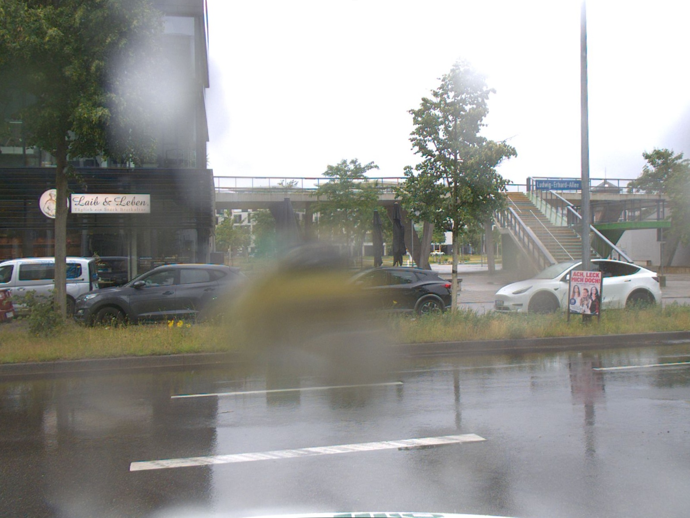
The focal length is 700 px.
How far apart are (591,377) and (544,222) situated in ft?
106

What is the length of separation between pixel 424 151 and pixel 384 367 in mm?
5917

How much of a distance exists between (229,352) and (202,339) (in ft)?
3.84

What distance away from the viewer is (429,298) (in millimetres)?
18541

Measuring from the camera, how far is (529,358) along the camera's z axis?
520 inches

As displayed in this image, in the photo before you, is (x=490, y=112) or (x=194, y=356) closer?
(x=194, y=356)

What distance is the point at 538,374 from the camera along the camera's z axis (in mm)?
13575

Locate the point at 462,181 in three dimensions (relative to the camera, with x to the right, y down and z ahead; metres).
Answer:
(2.64, -1.66, 15.55)

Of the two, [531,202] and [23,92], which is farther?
[531,202]

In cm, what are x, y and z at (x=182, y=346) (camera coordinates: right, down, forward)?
(-285, 146, 1223)

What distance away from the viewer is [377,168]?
48107mm

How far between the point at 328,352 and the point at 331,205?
3620cm

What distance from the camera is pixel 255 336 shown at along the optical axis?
1324 centimetres

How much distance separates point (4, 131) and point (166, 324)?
4786mm

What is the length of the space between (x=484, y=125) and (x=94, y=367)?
10020 millimetres

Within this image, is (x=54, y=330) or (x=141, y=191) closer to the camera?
(x=54, y=330)

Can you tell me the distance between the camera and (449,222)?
1606 centimetres

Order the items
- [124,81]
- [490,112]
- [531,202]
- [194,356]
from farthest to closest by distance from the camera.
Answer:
[531,202], [490,112], [124,81], [194,356]

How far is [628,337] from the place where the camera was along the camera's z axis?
13.8 metres

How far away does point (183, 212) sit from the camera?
92.2ft

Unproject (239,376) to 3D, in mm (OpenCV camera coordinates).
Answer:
(-1811, 1916, 11970)

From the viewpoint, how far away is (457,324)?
1419cm

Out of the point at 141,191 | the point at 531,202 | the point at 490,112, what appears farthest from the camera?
the point at 531,202
